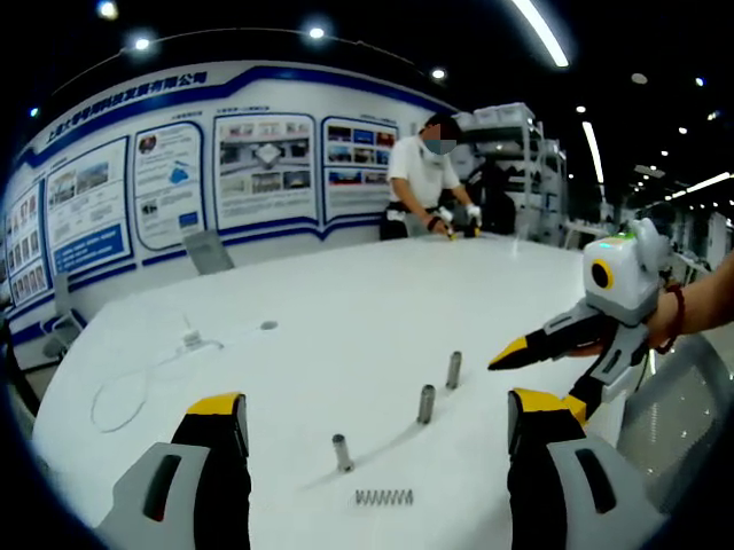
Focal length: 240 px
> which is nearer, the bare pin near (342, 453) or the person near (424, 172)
The bare pin sits closer.
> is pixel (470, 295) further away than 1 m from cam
nope
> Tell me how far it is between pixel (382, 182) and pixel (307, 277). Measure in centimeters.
It's about 210.0 cm.
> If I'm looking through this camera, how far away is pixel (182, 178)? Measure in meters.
Maybe 1.382 m.
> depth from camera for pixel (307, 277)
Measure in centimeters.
It's roughly 76.9 cm from the lens.
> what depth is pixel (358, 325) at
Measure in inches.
Roughly 18.8 in.
